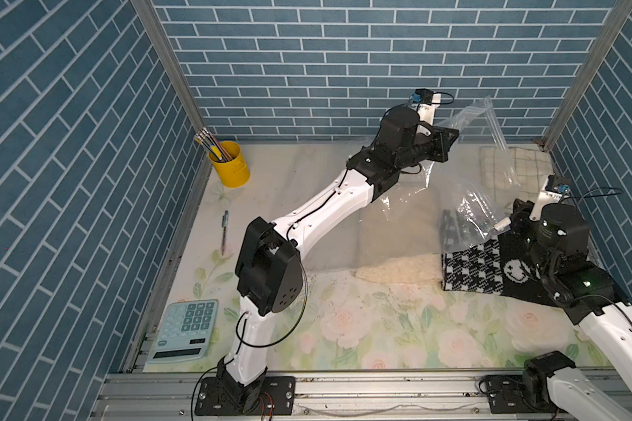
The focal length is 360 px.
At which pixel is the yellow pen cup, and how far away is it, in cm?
(234, 173), 105.8 cm
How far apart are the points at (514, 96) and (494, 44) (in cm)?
21.1
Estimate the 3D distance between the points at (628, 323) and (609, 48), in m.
0.791
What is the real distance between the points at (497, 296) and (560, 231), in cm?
39.9
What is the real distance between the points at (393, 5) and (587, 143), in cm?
70.4
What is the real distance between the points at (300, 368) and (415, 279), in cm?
33.2
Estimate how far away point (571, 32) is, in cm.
95.9
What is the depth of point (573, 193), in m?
1.145
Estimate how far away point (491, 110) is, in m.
0.893
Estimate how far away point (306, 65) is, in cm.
103.7
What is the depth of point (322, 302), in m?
0.881
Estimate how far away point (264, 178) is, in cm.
113.3
